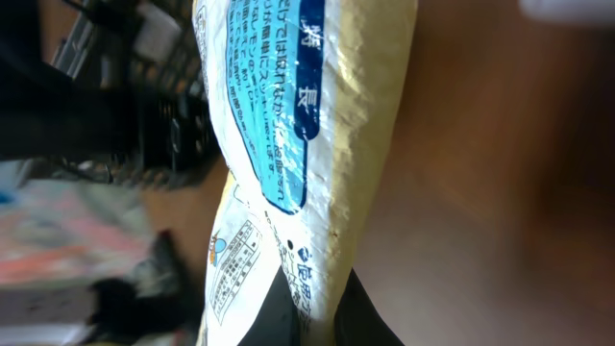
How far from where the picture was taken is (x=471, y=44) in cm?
34.2

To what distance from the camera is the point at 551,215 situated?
25.6 centimetres

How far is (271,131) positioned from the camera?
74 mm

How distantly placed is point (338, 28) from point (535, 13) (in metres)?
0.35

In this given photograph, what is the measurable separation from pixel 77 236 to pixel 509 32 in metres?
1.19

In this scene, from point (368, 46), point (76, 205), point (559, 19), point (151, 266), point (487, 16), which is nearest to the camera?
point (368, 46)

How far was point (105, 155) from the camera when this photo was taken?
0.26 m

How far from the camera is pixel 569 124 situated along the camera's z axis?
10.43 inches

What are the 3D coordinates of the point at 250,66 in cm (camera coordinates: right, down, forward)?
(-1.4, -2.6, 7.8)

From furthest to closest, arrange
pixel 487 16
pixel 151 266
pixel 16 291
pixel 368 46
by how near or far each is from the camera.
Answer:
1. pixel 151 266
2. pixel 16 291
3. pixel 487 16
4. pixel 368 46

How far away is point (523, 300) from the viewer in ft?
0.83

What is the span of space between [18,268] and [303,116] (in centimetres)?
123.9

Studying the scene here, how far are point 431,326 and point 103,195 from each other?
995 mm

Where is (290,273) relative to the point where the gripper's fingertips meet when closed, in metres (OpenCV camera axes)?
(-0.003, -0.011, -0.022)

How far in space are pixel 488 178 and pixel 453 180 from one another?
1.28 inches

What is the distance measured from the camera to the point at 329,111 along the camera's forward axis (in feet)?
0.23

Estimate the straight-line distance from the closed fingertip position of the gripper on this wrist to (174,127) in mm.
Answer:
203

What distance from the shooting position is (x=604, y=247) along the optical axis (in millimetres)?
231

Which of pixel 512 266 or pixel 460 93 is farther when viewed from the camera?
pixel 460 93

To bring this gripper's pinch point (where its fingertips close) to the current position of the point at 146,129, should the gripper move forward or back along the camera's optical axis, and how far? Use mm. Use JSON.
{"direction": "forward", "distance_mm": 157}

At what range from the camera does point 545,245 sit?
0.831ft

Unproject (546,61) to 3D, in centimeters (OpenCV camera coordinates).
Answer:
(22.6, -10.3, 28.9)

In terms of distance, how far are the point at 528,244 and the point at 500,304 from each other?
0.183 ft

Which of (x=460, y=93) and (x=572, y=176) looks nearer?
(x=572, y=176)

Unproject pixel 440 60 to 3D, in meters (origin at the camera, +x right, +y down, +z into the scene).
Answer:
(0.159, -0.130, 0.362)

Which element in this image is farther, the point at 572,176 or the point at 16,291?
the point at 16,291

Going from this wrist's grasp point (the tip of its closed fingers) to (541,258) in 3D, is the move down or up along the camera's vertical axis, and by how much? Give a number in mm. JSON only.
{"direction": "down", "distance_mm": 36}
